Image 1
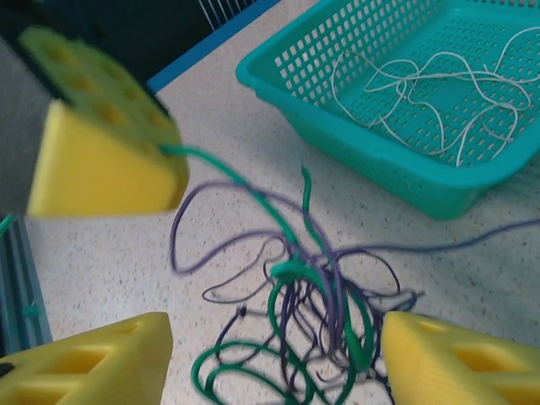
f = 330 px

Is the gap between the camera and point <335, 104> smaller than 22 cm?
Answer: no
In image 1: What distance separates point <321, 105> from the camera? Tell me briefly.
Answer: Depth: 38.9 cm.
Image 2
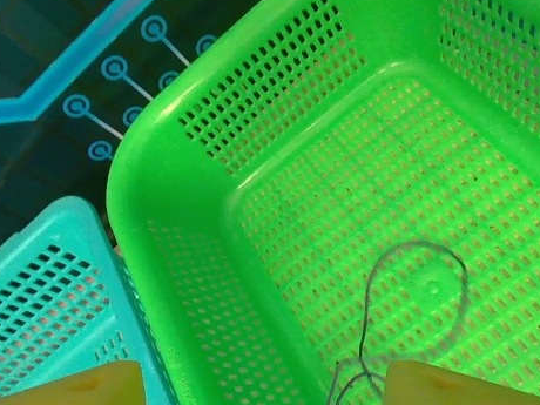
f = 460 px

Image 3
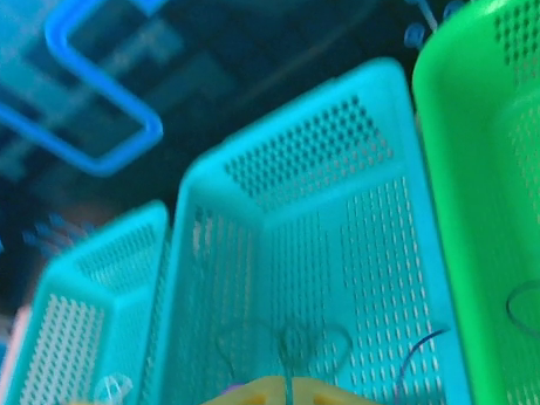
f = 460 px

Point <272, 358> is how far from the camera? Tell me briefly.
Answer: The camera is 44.5 cm from point <272, 358>.
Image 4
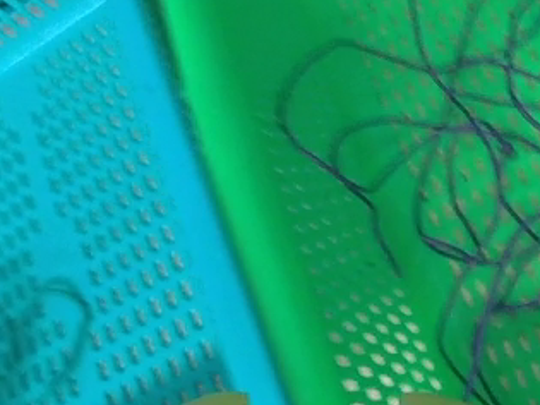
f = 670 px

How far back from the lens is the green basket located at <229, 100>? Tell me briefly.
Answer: Approximately 22.1 cm.
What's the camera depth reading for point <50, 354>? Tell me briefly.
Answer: Point <50, 354> sits about 34.1 cm away.
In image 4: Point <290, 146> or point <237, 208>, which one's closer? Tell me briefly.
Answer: Going with point <237, 208>.
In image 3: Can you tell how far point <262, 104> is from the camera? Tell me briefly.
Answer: 48.4 cm, roughly.
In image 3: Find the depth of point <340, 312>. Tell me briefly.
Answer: It's 42.2 cm away.
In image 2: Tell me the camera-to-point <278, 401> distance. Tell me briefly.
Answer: Looks like 26.1 cm.
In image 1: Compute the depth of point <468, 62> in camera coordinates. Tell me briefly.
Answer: It's roughly 36.7 cm from the lens.
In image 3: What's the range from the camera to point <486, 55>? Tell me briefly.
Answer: The camera is 38.6 cm from point <486, 55>.
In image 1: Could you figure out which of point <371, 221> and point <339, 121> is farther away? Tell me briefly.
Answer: Point <371, 221> is the farther one.
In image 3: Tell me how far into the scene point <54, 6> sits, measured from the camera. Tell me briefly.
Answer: Somewhere near 40.2 cm.
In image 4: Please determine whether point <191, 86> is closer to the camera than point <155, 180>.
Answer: yes
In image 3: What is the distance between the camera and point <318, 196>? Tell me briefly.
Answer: Point <318, 196> sits about 50.5 cm away.
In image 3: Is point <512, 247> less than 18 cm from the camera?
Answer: no
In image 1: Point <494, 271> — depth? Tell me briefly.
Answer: Somewhere near 24.0 cm.
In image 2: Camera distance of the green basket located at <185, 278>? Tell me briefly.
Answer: I'd say 28.0 cm.
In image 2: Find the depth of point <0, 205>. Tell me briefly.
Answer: Around 32.7 cm.
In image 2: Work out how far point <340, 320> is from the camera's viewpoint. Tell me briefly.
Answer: 30.0 cm.
